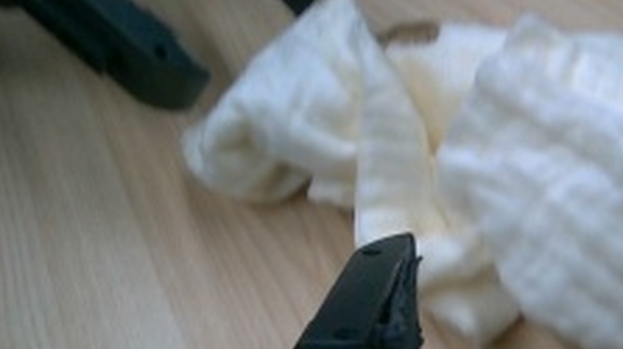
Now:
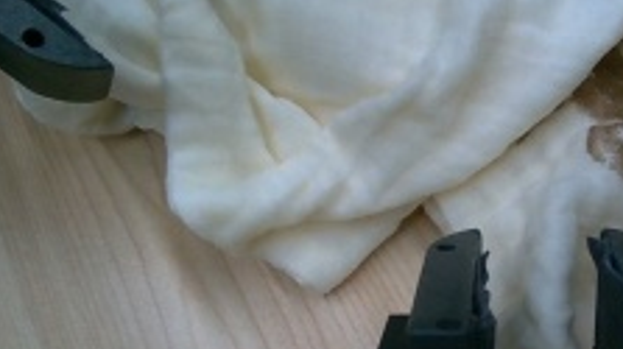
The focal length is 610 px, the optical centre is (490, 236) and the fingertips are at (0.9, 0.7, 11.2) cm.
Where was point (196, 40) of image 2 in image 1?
[393, 119]
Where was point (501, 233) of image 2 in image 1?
out of view
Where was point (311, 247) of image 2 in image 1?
[479, 301]
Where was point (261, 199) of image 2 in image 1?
[440, 259]
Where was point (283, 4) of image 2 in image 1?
[461, 90]
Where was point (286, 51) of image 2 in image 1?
[462, 129]
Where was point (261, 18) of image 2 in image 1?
[438, 101]
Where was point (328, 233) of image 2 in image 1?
[495, 290]
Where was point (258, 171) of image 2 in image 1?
[433, 233]
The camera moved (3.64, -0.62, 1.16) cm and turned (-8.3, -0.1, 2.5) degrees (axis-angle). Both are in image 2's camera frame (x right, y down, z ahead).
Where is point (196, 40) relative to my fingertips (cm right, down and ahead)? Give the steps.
Match in image 1: (393, 119)
Lens distortion: small
Without the rotation = (393, 119) rotated by (8.3, 0.1, -2.5) degrees = (383, 29)
Shift in x = 383 - 196 = 187 px
Pixels from centre = 383 - 490 = -107 px
Depth = (focal length * move right - pixels from centre * move ahead) / shift = (610 * 3.64 - (-107) * 1.16) / 187 = (2220.4 - (-124.12)) / 187 = 2344.52 / 187 = 12.5 cm
Right of the camera = (x - centre x) * depth / focal length = (196 - 490) * 12.5 / 610 = -6.0 cm
Down from the camera = (y - centre y) * depth / focal length = (40 - 236) * 12.5 / 610 = -4.0 cm
From the fingertips = (right, down, depth) - fingertips = (-6.0, -4.0, 12.5) - (0.9, 0.7, 11.2) = (-6.9, -4.7, 1.3) cm
Would the fingertips close on that exact spot? no
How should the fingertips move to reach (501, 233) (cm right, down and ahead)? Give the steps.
Match in image 1: out of view, so can't triangulate
Depth by eye: about 11.6 cm
Right of the camera = (x - centre x) * depth / focal length = (501 - 490) * 11.6 / 610 = 0.2 cm
Down from the camera = (y - centre y) * depth / focal length = (233 - 236) * 11.6 / 610 = -0.1 cm
From the fingertips = (right, down, depth) - fingertips = (0.2, -0.1, 11.6) - (0.9, 0.7, 11.2) = (-0.7, -0.8, 0.4) cm
Would the fingertips close on that exact spot? maybe
